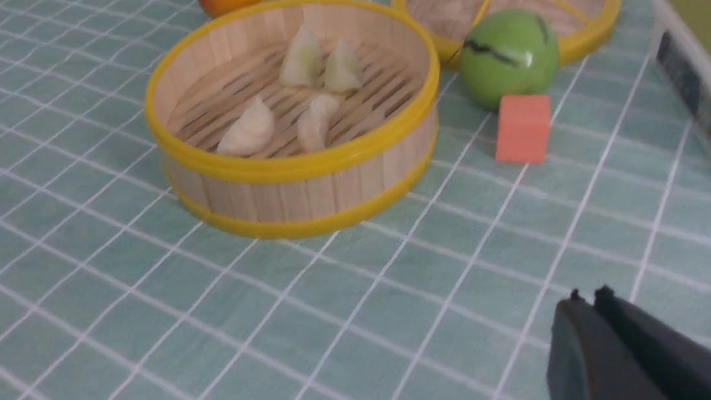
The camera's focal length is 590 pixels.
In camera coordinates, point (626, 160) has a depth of 447 mm.
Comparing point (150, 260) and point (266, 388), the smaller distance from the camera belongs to point (266, 388).
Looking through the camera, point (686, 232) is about 394 mm away.
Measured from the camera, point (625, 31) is 574 mm away.
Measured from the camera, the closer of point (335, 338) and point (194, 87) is point (335, 338).
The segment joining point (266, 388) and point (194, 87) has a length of 276 mm.
